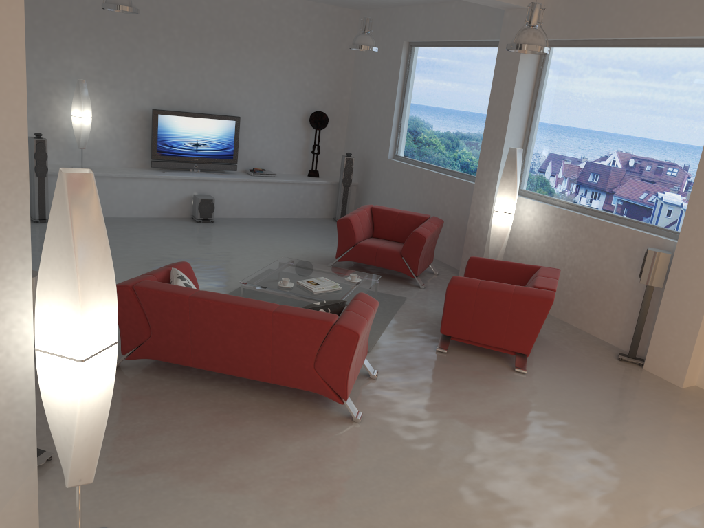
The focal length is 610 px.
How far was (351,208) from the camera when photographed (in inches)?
427

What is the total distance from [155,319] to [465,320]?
271cm

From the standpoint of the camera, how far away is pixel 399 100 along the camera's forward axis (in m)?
9.61

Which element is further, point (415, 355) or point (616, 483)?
point (415, 355)

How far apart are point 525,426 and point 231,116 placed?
708cm

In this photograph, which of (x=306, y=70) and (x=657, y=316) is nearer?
(x=657, y=316)

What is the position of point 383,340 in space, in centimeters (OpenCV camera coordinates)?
(30, 71, 567)

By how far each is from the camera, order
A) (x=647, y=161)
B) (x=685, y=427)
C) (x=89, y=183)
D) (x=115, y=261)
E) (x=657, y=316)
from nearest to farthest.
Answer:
(x=89, y=183) → (x=685, y=427) → (x=657, y=316) → (x=647, y=161) → (x=115, y=261)

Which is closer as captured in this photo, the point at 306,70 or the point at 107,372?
the point at 107,372

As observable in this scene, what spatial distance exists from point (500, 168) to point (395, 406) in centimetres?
389

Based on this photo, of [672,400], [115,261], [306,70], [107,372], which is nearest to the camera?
[107,372]

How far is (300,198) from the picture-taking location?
1030 cm

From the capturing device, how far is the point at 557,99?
6.96m

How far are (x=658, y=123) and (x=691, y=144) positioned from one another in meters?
0.42

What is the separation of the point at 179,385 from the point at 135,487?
117 centimetres

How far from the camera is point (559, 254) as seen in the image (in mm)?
6835

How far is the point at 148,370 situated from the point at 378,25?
7393mm

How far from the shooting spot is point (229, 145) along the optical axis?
32.2 feet

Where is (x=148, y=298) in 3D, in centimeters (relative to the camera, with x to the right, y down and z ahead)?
(-140, 24, 419)

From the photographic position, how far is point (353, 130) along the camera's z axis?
35.3ft

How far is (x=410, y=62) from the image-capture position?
9429mm

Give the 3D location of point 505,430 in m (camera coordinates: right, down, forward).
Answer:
(1.10, 1.19, 4.36)

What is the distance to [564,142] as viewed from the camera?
22.6 feet
